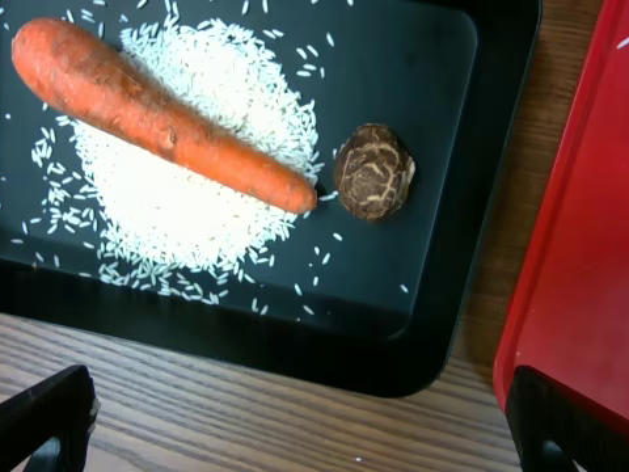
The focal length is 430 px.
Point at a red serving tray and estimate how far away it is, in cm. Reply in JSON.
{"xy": [613, 327], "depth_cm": 21.3}
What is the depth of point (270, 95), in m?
0.204
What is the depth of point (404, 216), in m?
0.212
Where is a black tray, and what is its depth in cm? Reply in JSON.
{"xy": [425, 64], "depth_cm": 19.7}
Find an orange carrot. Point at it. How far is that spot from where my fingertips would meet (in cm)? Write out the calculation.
Where the fingertips would meet: at (300, 387), depth ~ 9.5 cm
Orange carrot: at (72, 70), depth ~ 17.5 cm
Ahead = object depth - fingertip depth = 17.5 - 9.5 = 8.0 cm
Right of the fingertips ~ -9.5 cm
Down from the fingertips ~ -10.3 cm
Total distance = sqrt(ahead**2 + right**2 + down**2) = sqrt(8.0**2 + (-9.5)**2 + (-10.3)**2) = 16.1 cm
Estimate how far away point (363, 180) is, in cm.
18.3
